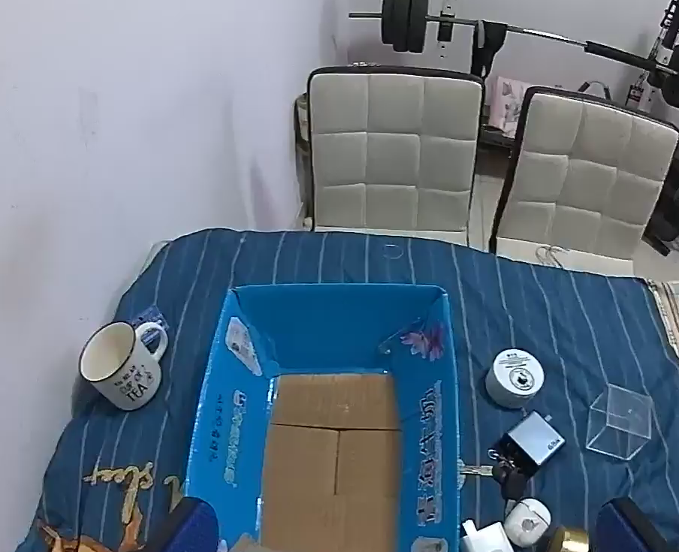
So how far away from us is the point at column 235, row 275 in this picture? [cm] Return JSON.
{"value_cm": 69.2}

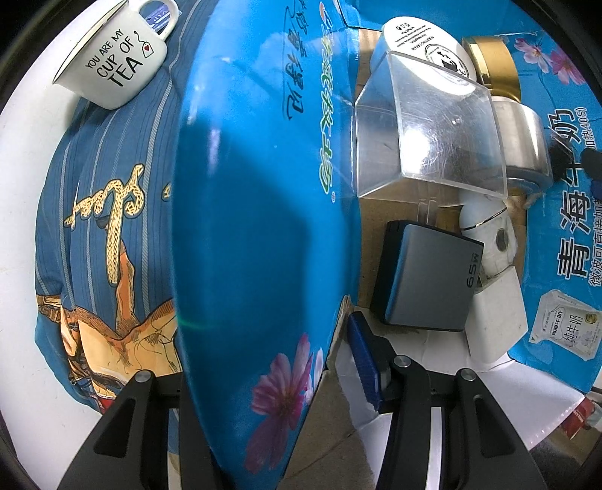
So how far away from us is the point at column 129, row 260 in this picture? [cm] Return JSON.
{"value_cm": 33.5}

